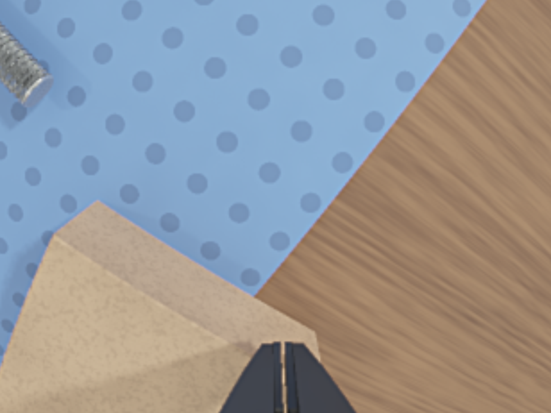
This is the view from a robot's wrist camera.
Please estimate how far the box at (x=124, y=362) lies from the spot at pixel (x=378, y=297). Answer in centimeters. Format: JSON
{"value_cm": 10.6}

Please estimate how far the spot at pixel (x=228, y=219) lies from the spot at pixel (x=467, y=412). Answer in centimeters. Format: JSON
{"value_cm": 16.8}

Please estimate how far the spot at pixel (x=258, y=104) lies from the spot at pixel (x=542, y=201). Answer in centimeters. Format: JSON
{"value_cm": 13.2}

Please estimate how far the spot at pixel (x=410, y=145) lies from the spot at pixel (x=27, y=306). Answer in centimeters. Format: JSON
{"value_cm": 15.2}

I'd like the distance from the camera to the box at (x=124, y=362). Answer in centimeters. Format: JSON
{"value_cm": 13.5}

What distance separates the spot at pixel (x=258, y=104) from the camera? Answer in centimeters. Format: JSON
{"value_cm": 15.3}

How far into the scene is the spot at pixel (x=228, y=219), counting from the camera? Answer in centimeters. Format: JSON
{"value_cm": 16.5}

